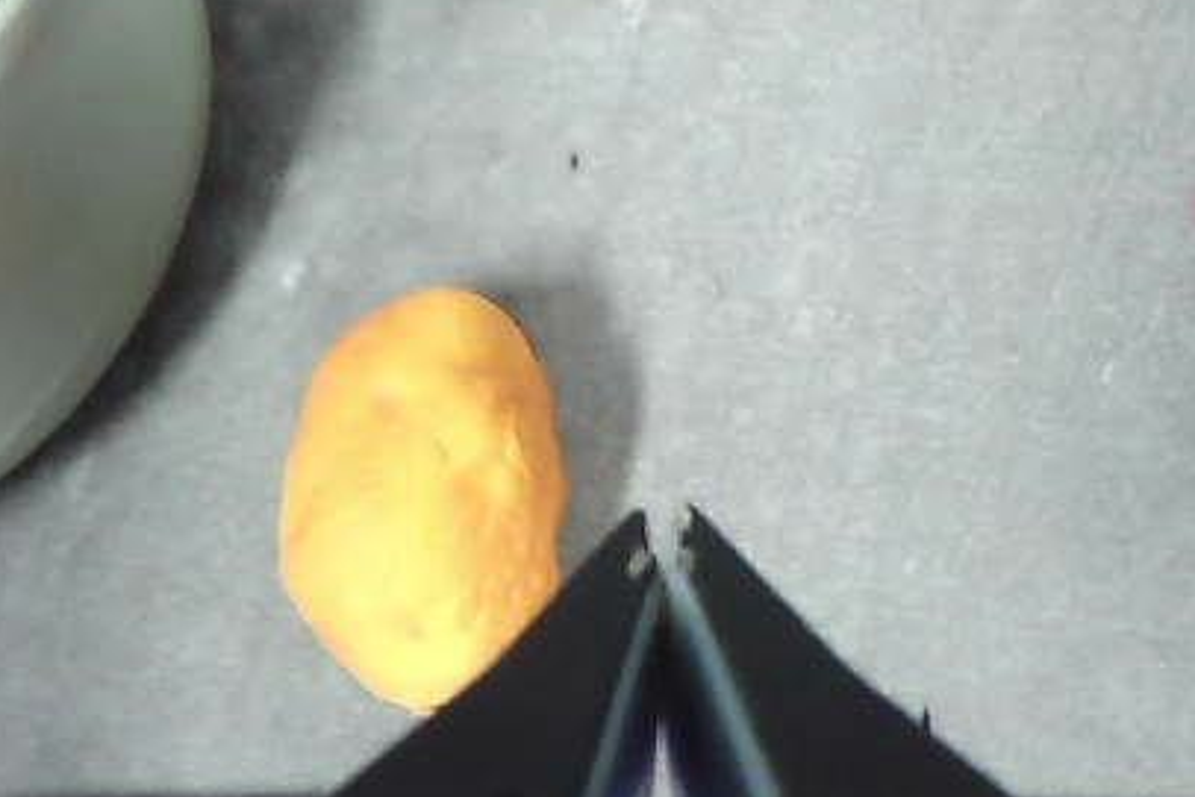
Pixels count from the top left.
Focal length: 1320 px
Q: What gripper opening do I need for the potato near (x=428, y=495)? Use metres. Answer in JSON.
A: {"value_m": 0.064}
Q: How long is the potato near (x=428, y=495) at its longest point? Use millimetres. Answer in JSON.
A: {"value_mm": 93}
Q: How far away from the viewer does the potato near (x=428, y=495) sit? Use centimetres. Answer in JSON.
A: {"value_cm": 28.2}
